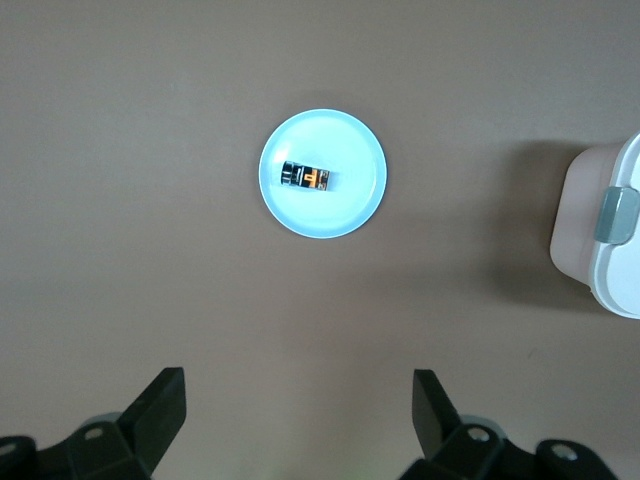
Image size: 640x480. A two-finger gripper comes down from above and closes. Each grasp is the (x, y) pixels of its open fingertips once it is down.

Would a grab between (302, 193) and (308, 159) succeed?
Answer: Yes

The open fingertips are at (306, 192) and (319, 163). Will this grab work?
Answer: Yes

